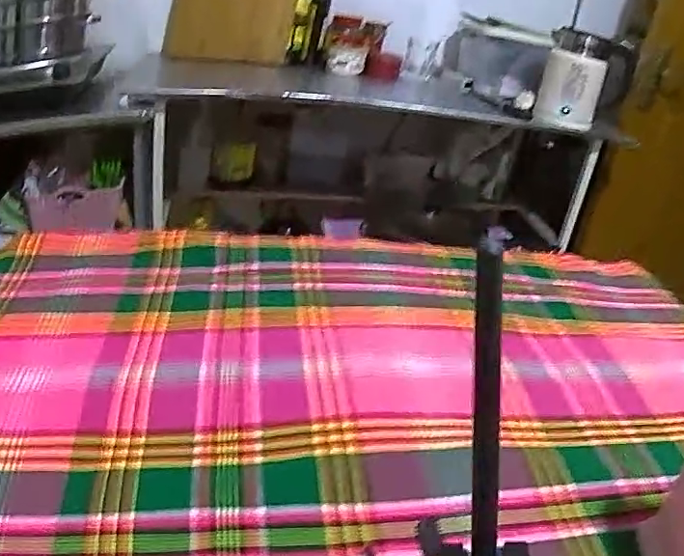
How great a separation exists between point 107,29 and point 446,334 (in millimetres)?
1386

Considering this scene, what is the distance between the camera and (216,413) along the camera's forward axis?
383mm

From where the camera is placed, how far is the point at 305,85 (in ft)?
4.179

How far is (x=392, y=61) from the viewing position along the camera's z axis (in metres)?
1.488

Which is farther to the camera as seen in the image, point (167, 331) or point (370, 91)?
point (370, 91)

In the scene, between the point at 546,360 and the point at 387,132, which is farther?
the point at 387,132

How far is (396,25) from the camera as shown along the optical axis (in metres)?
1.549

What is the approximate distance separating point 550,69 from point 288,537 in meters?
1.277

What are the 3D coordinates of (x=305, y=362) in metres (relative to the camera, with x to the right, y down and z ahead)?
(-0.027, 0.061, 0.435)

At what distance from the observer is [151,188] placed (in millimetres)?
1207

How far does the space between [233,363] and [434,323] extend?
0.177m

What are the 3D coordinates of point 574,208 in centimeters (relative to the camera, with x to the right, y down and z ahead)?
(57.7, -19.4, 142.9)

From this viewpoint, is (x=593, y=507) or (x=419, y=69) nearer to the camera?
(x=593, y=507)

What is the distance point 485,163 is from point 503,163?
0.057m

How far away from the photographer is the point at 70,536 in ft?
0.947

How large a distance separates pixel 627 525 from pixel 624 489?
32mm

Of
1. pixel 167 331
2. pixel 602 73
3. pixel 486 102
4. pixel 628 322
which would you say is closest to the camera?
pixel 167 331

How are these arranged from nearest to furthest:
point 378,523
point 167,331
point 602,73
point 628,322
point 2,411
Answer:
point 378,523
point 2,411
point 167,331
point 628,322
point 602,73

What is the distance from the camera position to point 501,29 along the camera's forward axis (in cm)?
137.4

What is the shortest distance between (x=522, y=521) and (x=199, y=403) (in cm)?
22.5

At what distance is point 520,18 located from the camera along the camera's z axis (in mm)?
1589

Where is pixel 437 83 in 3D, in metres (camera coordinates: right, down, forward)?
(0.228, -0.522, 1.512)

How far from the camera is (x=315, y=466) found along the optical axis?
0.347 meters
